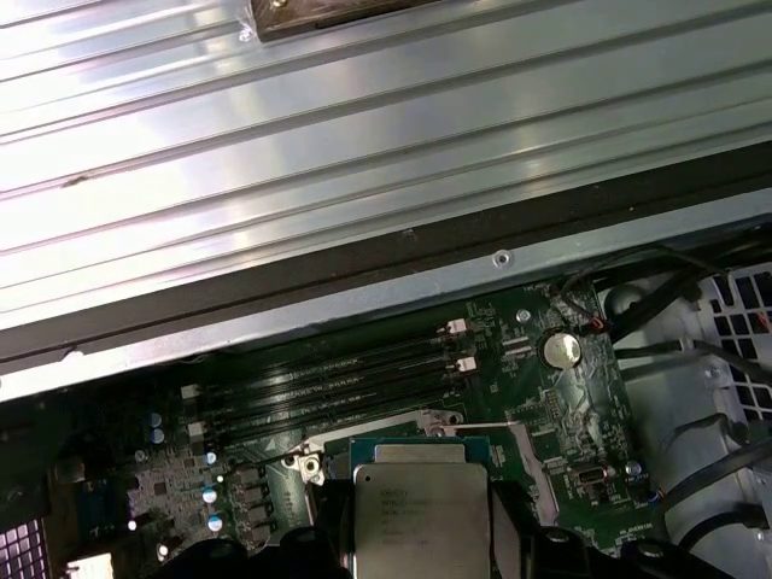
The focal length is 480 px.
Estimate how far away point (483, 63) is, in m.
0.30
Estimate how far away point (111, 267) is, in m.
0.30
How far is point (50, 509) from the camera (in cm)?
23.6
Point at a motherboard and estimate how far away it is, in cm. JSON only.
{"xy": [210, 446], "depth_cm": 25.7}
